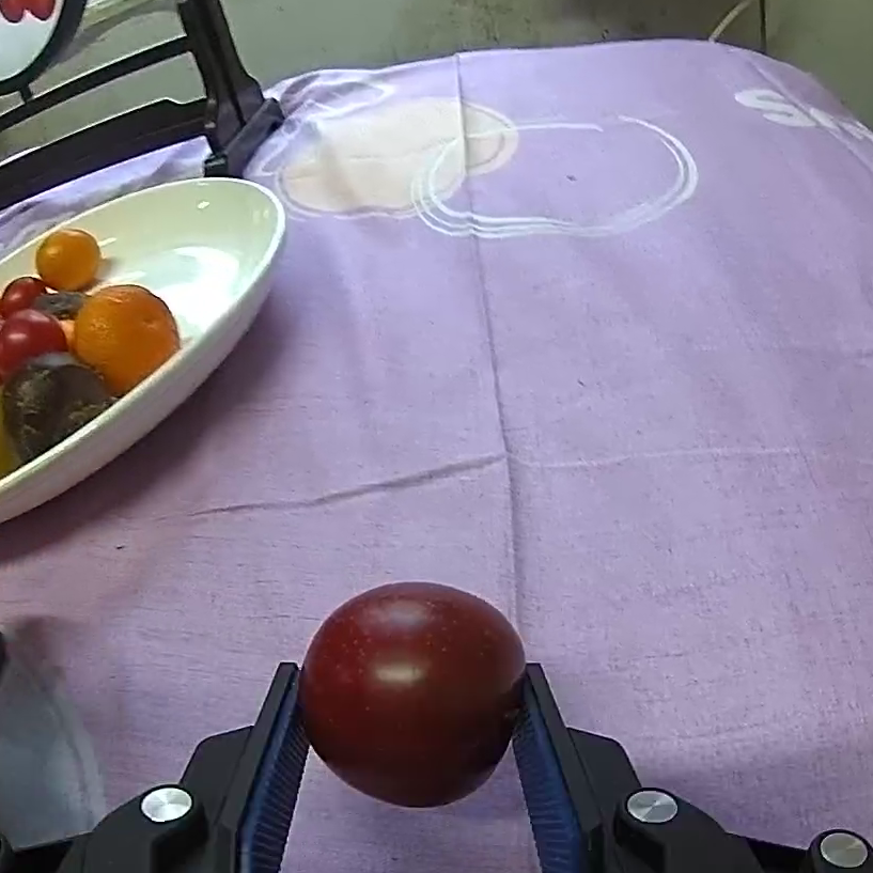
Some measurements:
Question: Horizontal direction for moving the purple cloth at pixel [730, 451] to the dark red plum? (left/right)
Answer: Left

Question: To be placed on the dark red plum, does the purple cloth at pixel [730, 451] have to go down or up in the frame?
Answer: Down

Question: Quick check: is the dark red plum less than 2 cm wide?
Answer: No

Question: Does sliding the purple cloth at pixel [730, 451] across to the dark red plum bring it closer to the camera or take it farther from the camera?
Answer: Closer

